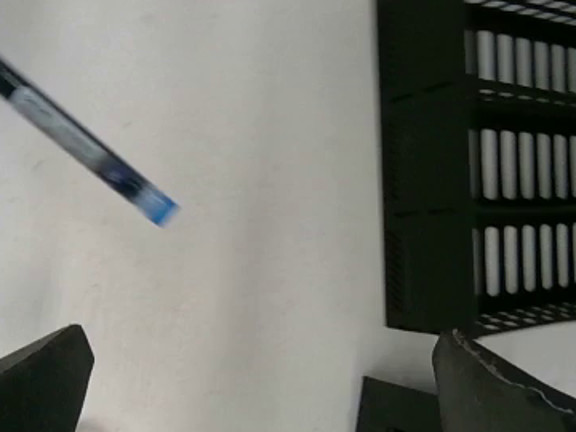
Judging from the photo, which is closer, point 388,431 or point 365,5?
point 388,431

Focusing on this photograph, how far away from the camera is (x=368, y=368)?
46.8 centimetres

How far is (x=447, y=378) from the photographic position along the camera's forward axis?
0.138m

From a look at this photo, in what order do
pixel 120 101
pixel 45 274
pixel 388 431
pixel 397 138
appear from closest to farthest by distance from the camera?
1. pixel 45 274
2. pixel 120 101
3. pixel 388 431
4. pixel 397 138

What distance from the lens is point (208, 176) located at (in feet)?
1.338

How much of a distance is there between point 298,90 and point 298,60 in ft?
0.069

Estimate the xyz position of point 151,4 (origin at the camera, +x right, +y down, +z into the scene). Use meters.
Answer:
(-0.084, -0.129, 0.395)

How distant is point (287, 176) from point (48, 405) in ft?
1.070

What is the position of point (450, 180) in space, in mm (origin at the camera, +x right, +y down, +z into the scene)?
(107, -23, 418)

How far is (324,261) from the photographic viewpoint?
1.479 feet

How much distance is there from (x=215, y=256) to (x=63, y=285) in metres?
0.097

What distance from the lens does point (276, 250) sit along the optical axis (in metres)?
0.431

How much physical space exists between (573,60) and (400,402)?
1.228 ft

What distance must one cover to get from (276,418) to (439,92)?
248 mm

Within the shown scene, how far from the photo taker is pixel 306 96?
0.451 meters

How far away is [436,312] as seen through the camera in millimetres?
427

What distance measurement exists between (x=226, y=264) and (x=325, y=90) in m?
0.147

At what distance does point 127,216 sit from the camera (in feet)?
1.240

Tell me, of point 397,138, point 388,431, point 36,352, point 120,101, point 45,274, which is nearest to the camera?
point 36,352

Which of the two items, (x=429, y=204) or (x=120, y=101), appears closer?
(x=120, y=101)

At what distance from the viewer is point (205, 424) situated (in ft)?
1.298

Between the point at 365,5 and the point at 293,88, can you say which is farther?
the point at 365,5

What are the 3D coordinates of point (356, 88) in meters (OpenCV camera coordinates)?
(0.050, -0.093, 0.475)
